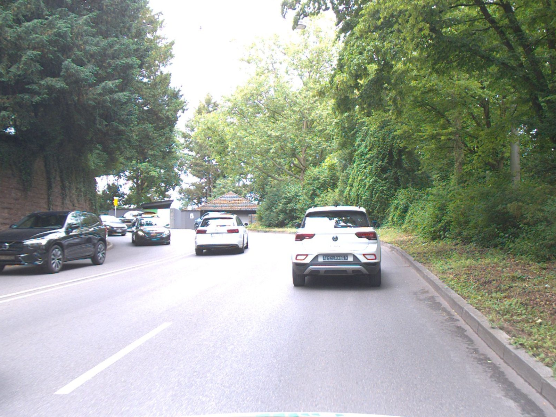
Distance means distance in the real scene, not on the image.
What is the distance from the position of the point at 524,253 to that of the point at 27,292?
1091 centimetres

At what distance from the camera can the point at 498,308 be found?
7.90m

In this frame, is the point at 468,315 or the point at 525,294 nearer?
the point at 468,315

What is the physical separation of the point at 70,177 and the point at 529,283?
19.9 m

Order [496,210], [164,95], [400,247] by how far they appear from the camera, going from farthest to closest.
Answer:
[164,95] > [400,247] > [496,210]

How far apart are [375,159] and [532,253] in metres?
17.8

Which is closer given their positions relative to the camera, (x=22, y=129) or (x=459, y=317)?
(x=459, y=317)

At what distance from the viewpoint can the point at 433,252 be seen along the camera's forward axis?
16.0m

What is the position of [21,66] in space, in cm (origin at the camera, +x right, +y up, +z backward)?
(-738, 389, -1598)

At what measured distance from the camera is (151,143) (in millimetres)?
27136

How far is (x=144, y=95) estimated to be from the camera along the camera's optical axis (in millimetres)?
25978

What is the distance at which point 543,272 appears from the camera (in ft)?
33.6

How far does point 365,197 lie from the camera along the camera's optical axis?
2970cm

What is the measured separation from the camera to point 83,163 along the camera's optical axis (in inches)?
941

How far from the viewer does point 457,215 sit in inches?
711

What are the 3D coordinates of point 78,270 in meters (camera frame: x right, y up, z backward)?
(-5.56, -1.66, -15.55)

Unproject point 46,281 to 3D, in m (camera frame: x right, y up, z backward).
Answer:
(-5.30, -1.59, -12.78)

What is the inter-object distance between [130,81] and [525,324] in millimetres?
16618

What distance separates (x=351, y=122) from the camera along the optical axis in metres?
32.5

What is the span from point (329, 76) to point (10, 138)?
499 inches

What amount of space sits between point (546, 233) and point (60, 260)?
11.9 metres

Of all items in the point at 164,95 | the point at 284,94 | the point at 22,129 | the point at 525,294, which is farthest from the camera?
the point at 284,94

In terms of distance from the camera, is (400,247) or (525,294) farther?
(400,247)
